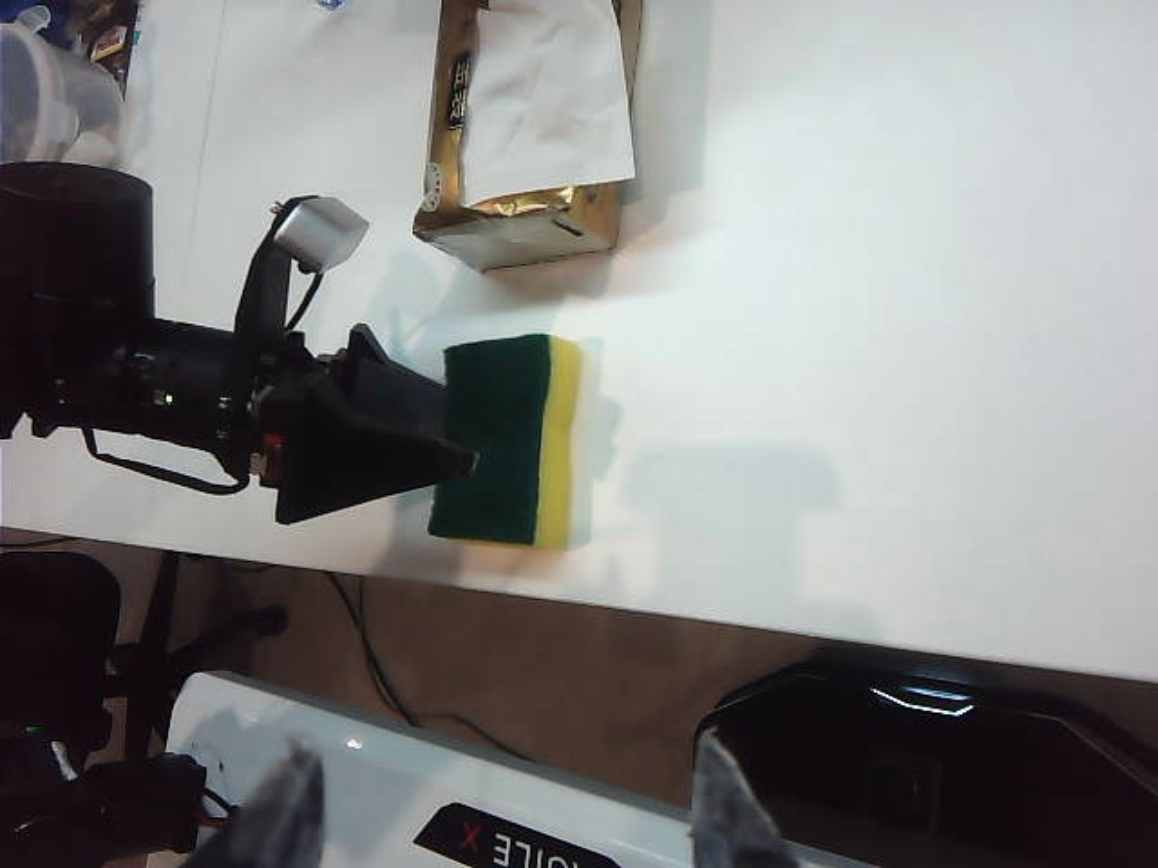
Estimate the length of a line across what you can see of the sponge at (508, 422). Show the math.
Actual span ≈ 10.1 cm
Endpoints: (498, 541), (517, 336)
Span in the image = √((517 - 498)² + (541 - 336)²) = 206 px
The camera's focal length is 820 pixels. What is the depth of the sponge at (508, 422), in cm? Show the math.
Depth = focal length · actual span / span in the image = 820 · 10.1 / 206 = 40.2 cm
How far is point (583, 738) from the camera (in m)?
1.299
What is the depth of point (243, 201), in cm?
65.5
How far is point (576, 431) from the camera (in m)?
0.413
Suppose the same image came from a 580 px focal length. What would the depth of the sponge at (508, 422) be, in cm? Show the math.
Depth = focal length · actual span / span in the image = 580 · 10.1 / 206 = 28.4 cm
